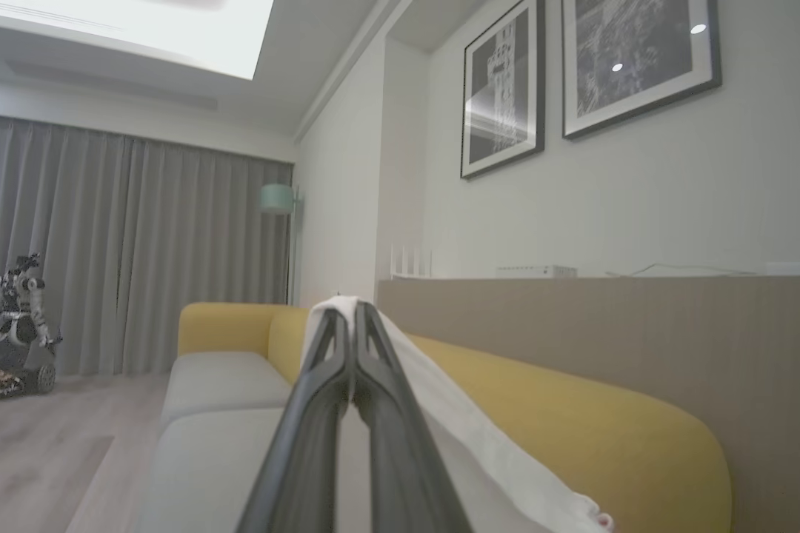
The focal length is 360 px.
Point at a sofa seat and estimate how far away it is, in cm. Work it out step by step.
Location: (220, 380)
Opposite edges: (166, 394), (276, 372)
Size in pixels = √((276 - 166)² + (394 - 372)²) = 112 px
Physical size ≈ 55.9 cm
Depth = focal length · physical size / size in pixels = 360 · 55.9 / 112 = 179.7 cm
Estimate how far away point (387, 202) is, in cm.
184.0
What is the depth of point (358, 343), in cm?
8.9
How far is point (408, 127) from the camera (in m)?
1.910
